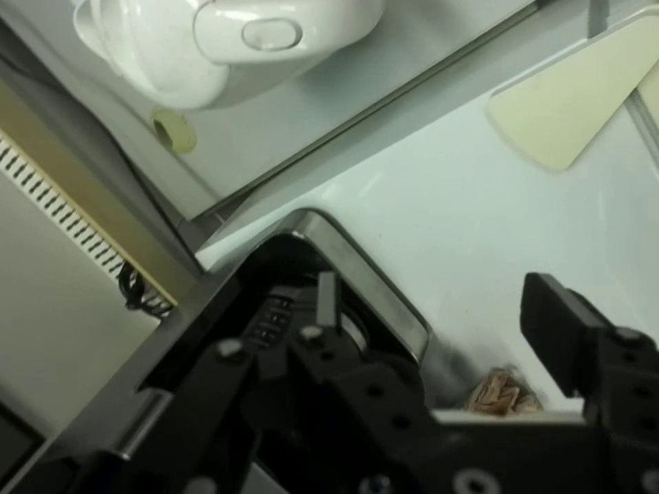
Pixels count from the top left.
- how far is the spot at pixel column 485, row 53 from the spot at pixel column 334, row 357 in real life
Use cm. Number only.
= 42.1
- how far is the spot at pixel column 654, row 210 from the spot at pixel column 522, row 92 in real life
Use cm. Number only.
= 14.6
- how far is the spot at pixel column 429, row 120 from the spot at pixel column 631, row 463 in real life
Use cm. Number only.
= 38.0
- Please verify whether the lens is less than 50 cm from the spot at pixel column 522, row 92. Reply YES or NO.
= YES
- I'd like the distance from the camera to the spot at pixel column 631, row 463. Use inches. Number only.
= 2.9
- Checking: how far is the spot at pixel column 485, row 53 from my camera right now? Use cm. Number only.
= 45.6
